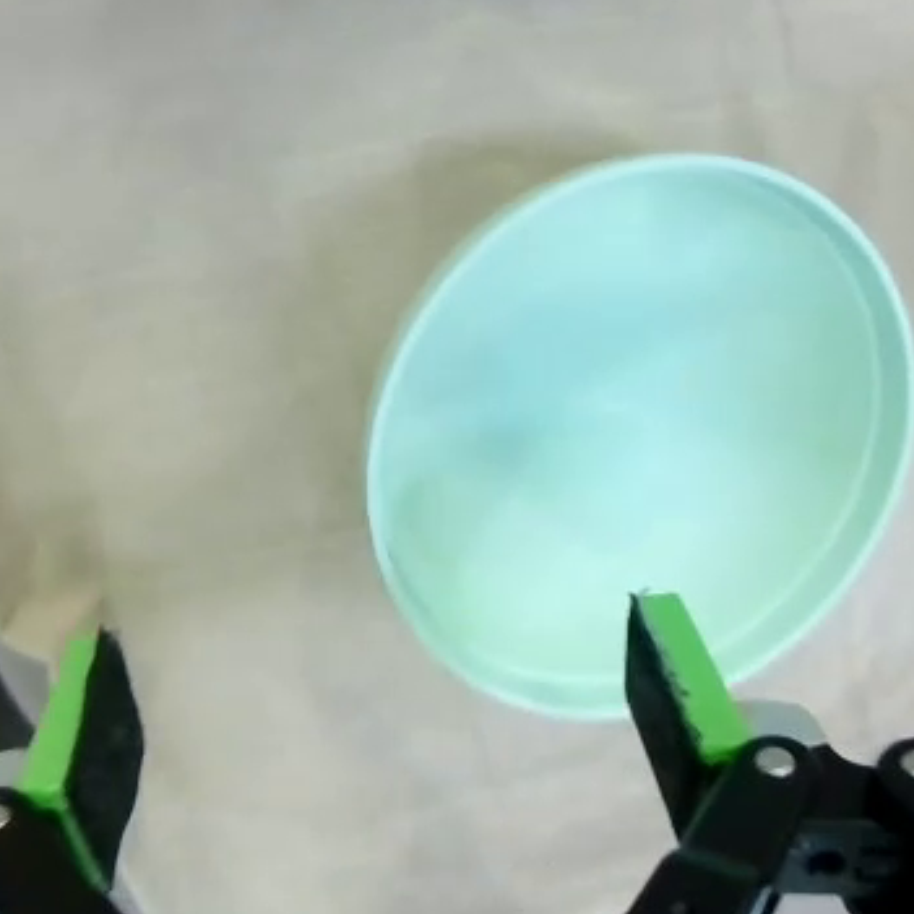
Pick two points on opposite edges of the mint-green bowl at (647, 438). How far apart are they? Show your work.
Physical size ≈ 11.4 cm
Edges: (458, 672), (822, 199)
Apparent size = √((822 - 458)² + (672 - 199)²) = 597 px
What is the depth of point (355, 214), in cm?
20.0
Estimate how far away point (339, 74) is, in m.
0.19
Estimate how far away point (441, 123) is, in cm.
19.9
